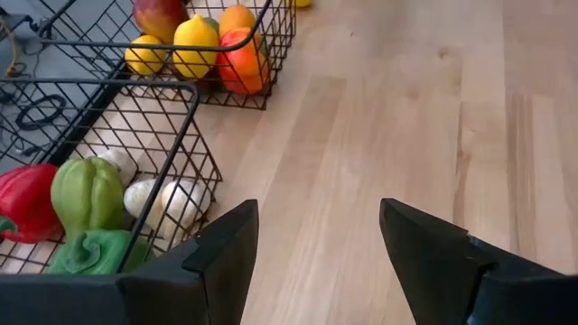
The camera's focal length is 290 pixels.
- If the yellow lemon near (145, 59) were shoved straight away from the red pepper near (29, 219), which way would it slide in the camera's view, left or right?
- right
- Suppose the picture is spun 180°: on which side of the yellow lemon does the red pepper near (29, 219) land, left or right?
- right
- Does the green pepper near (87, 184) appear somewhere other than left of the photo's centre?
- no
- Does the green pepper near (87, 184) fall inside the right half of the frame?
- no
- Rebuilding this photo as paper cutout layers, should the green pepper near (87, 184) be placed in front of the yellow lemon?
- yes
